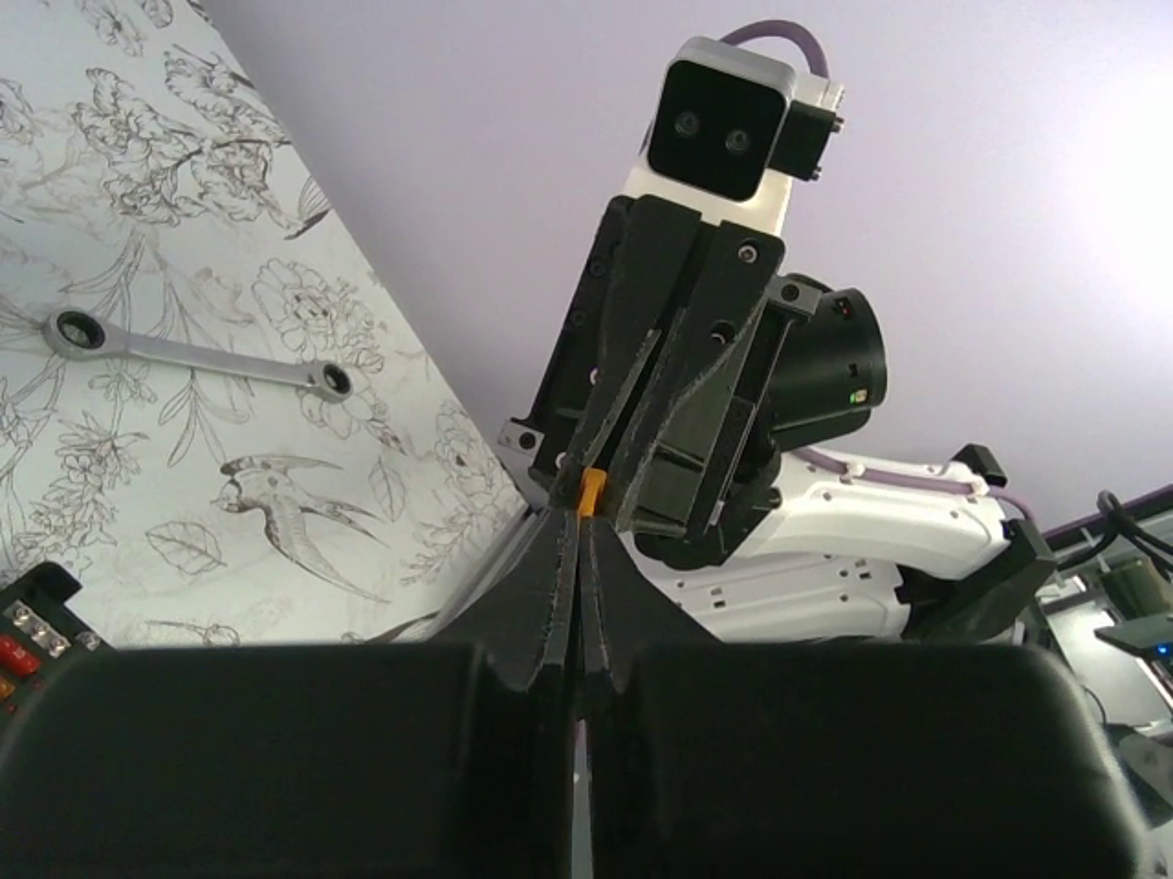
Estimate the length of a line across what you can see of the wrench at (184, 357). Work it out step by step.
Real size ≈ 22.6 cm
Edges: (42, 328), (351, 392)
Apparent size = √((351 - 42)² + (392 - 328)²) = 316 px
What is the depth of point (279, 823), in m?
0.03
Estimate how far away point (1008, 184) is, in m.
0.65
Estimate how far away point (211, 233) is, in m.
0.56
